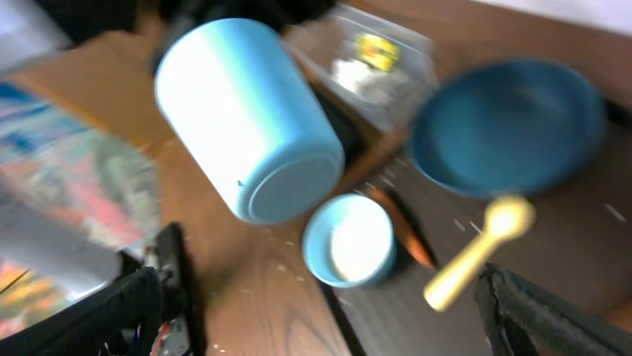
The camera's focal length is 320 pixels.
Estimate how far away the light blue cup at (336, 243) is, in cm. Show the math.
Real size: about 12.2 cm
Opposite edges: (303, 250), (392, 232)
Apparent size = sqrt((392 - 303)^2 + (250 - 232)^2) = 91 px
Distance = focal length * real size / apparent size = 320 * 12.2 / 91 = 42.9 cm
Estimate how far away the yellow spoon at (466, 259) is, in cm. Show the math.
Real size: about 15.8 cm
Opposite edges: (427, 299), (526, 199)
Apparent size = sqrt((526 - 427)^2 + (299 - 199)^2) = 141 px
Distance = focal length * real size / apparent size = 320 * 15.8 / 141 = 35.9 cm
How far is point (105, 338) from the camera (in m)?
0.075
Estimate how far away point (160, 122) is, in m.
0.940
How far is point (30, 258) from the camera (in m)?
0.373
